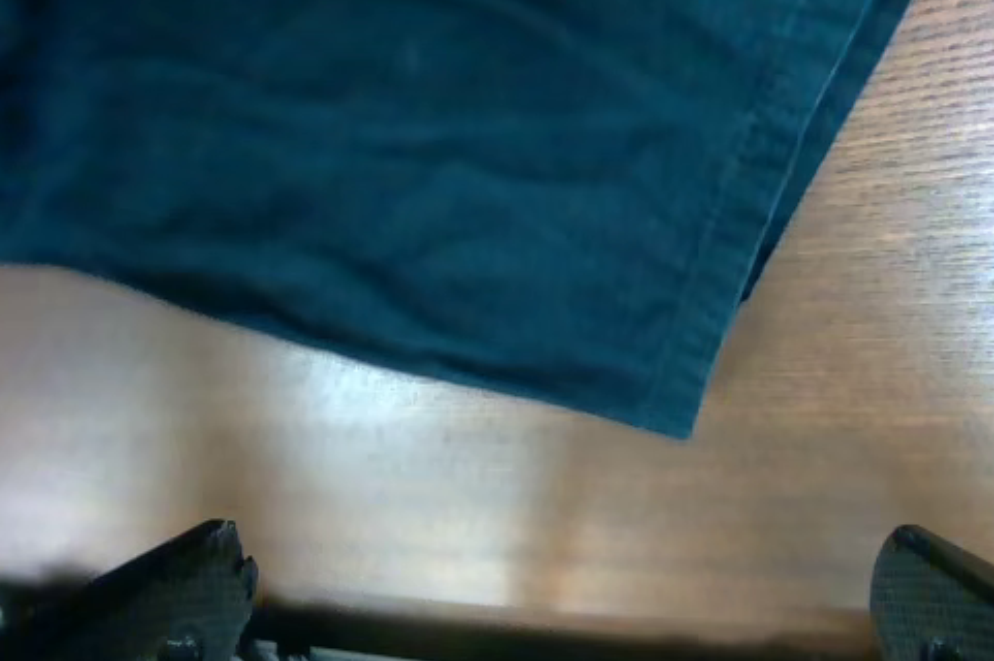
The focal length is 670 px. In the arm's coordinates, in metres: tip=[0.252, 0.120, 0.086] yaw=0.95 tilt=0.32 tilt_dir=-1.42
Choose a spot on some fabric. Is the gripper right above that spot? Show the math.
Fabric: at (445, 155)
Spot straight below the gripper: (649, 233)
Gap right in the image ≈ -0.054 m
Gap up in the image ≈ 0.013 m
Image right, in the arm's axes = (cos(yaw), sin(yaw)) = (cos(0.95), sin(0.95)) = (0.582, 0.813)
Image up, in the arm's axes = (-sin(yaw), cos(yaw)) = (-0.813, 0.582)
Move = gap right · image right + gap up · image up = -0.054 · (0.582, 0.813) + 0.013 · (-0.813, 0.582) = (-0.042, -0.036) m
New position = tip + move = (0.252, 0.120) + (-0.042, -0.036) = (0.210, 0.084) m
Length of the move = √((-0.042)² + (-0.036)²) = 0.055 m
Lined up (within 0.02 m)? 0.055 ≥ 0.02, so no
